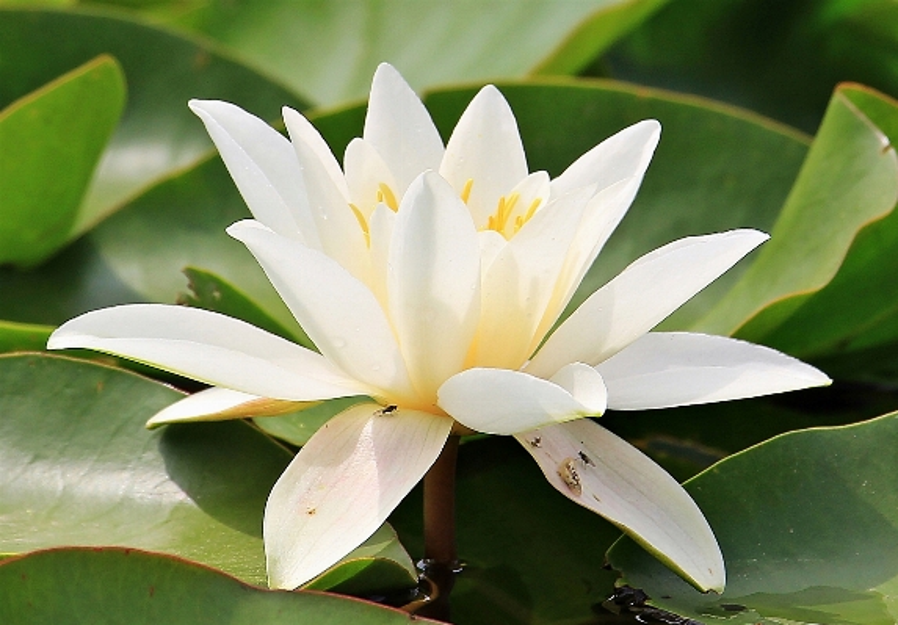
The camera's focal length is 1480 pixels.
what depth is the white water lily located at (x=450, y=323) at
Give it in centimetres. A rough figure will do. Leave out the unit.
22

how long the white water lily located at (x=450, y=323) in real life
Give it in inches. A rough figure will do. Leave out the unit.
5

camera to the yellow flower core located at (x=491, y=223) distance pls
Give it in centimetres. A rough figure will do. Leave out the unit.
24

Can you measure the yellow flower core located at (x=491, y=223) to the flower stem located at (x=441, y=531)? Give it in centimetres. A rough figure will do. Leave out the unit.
5

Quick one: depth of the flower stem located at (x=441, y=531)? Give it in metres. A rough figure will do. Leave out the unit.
0.24

